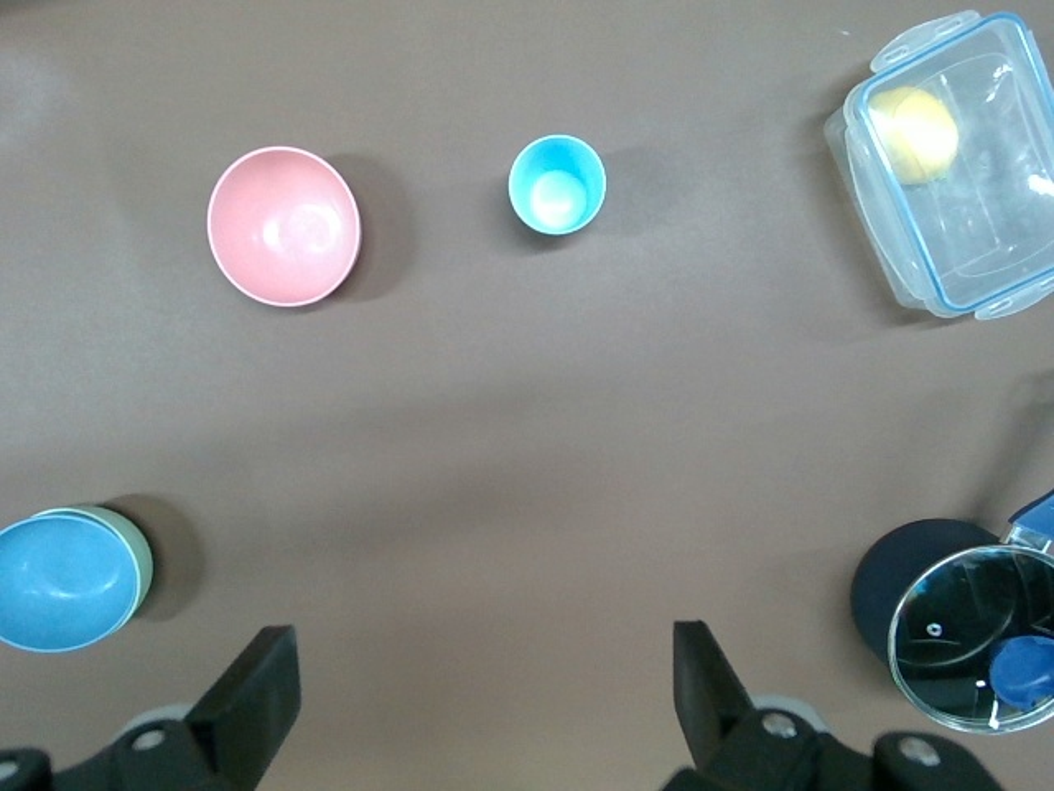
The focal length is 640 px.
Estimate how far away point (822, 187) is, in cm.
56.3
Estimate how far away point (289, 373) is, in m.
0.619
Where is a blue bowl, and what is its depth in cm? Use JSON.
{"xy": [68, 569], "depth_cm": 63.1}
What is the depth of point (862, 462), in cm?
60.0
